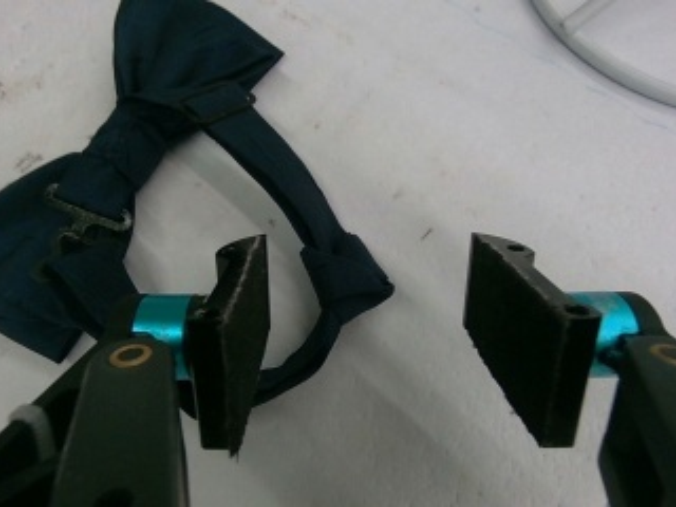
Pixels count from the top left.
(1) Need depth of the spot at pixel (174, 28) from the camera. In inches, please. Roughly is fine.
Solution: 6 inches
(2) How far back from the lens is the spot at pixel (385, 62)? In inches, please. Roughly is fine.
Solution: 6 inches
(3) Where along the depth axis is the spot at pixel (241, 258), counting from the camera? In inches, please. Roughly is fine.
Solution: 3 inches
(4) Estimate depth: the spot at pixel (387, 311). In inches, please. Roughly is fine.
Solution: 5 inches
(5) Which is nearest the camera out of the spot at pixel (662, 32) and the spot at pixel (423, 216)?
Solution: the spot at pixel (423, 216)
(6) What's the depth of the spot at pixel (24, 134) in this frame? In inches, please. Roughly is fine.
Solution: 6 inches
